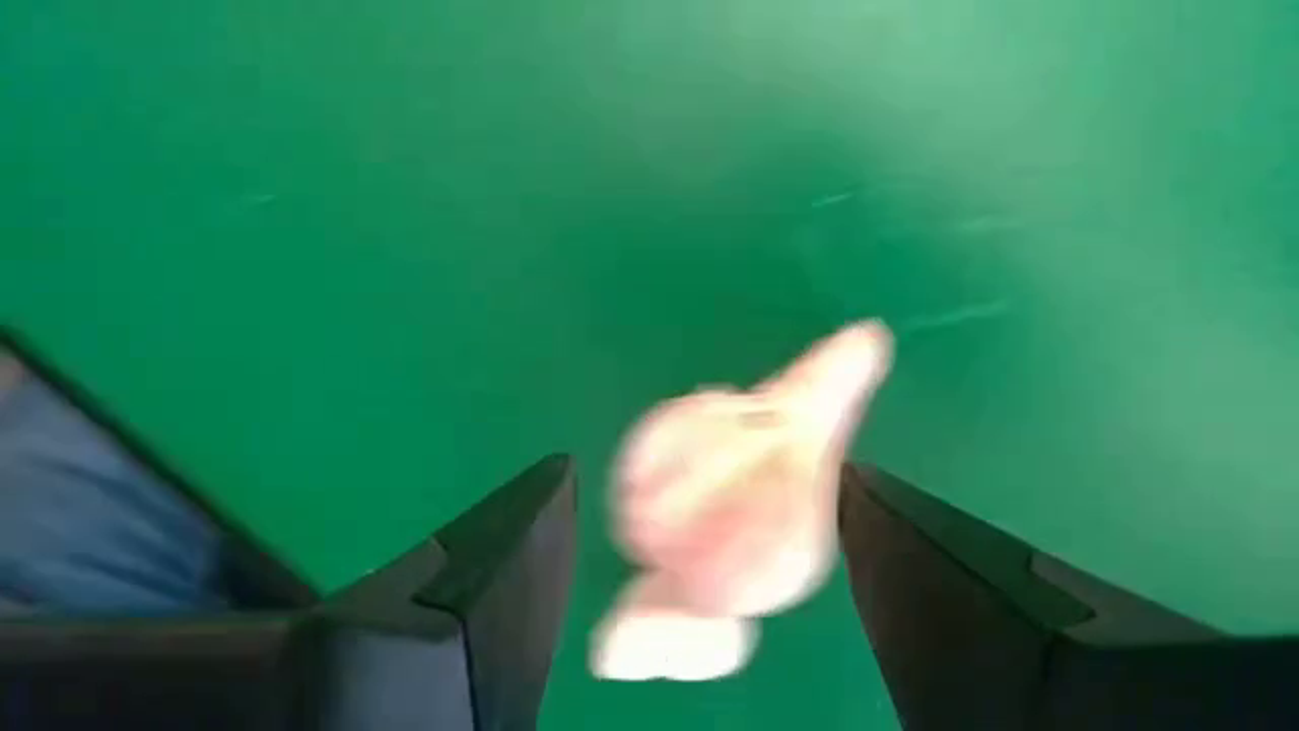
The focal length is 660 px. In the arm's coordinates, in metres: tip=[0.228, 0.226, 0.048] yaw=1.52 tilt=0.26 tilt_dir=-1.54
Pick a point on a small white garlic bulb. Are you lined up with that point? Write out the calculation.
Small white garlic bulb: pixel (733, 453)
Spot straight below the gripper: (716, 473)
Gap right in the picture ~ 0.002 m
Gap up in the picture ~ 0.002 m
Picture right, in the arm's axes = (cos(yaw), sin(yaw)) = (cos(1.52), sin(1.52)) = (0.051, 0.999)
Picture up, in the arm's axes = (-sin(yaw), cos(yaw)) = (-0.999, 0.051)
Move = gap right * picture right + gap up * picture up = 0.002 * (0.051, 0.999) + 0.002 * (-0.999, 0.051) = (-0.002, 0.002) m
Target = tip + move = (0.228, 0.226) + (-0.002, 0.002) = (0.226, 0.228) m
Distance to move = sqrt((-0.002)**2 + 0.002**2) = 0.003 m
Lined up (within 0.02 m)? 0.003 < 0.02, so yes
